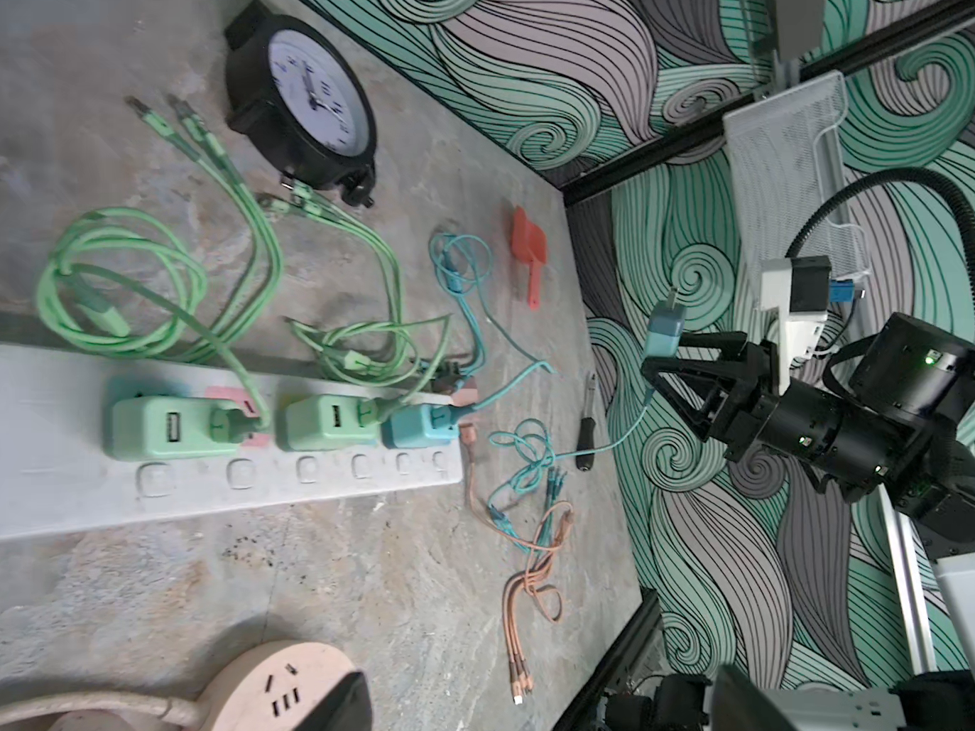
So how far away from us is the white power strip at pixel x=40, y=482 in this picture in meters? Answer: 0.204
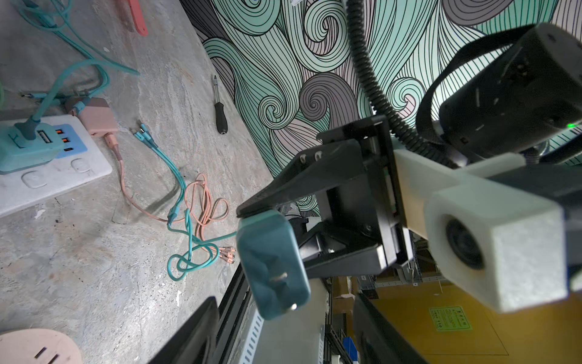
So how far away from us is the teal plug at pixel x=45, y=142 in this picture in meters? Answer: 0.193
